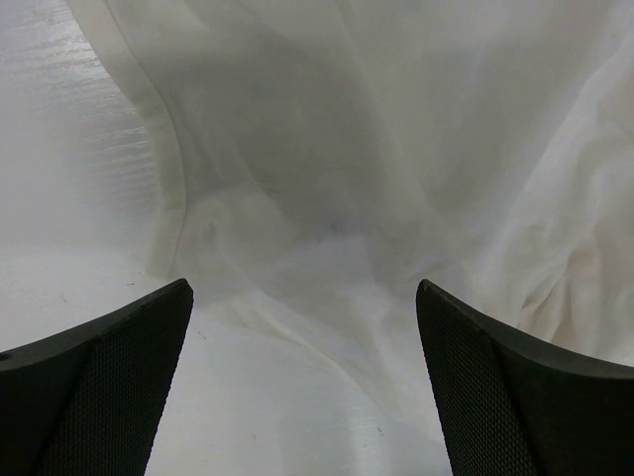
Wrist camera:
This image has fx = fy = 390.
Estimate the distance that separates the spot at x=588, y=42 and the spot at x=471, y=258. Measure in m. 0.094 m.
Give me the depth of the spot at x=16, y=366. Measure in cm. 6.9 cm.
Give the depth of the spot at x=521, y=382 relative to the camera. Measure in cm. 7.1 cm.
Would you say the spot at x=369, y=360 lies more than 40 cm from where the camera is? No.
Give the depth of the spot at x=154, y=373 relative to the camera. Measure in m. 0.115 m.
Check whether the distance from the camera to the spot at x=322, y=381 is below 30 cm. Yes.
